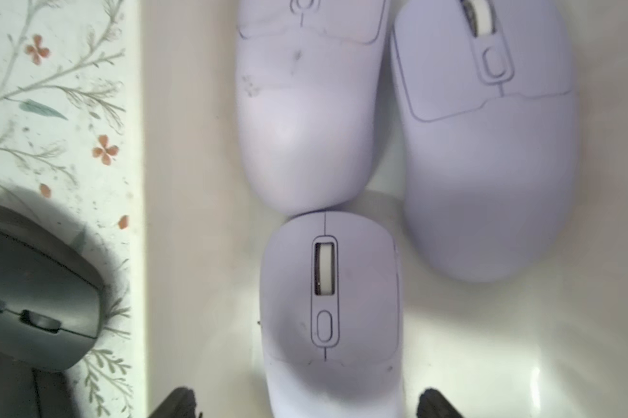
Q1. Going straight to the lilac mouse at x=331, y=299 from the black mouse at x=14, y=289, does the wrist move toward the image's right or left side?
A1. right

Q2. If the image were flipped left-to-right, on which side of the black mouse at x=14, y=289 would the lilac mouse at x=331, y=299 be, left or right?
A2. left

